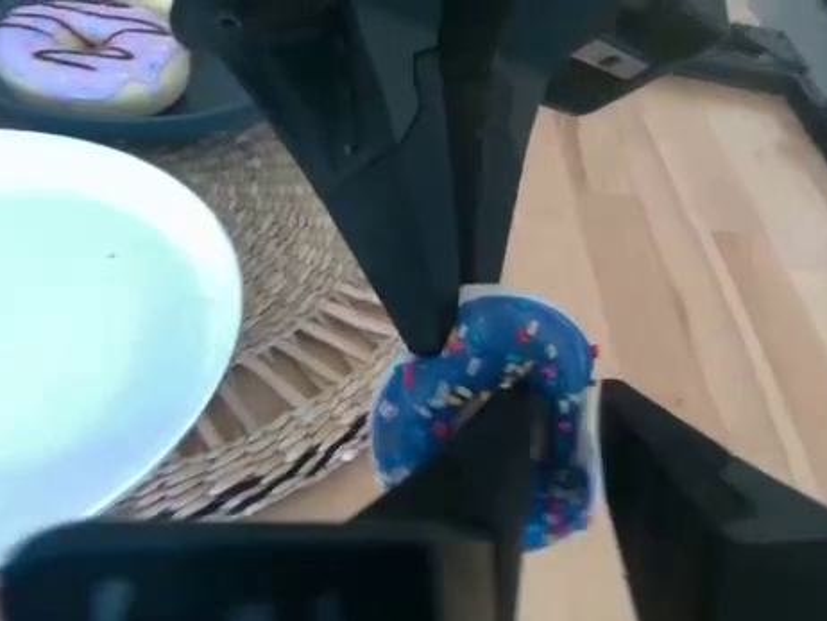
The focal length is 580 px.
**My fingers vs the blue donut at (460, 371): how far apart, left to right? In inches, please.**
0.7 left

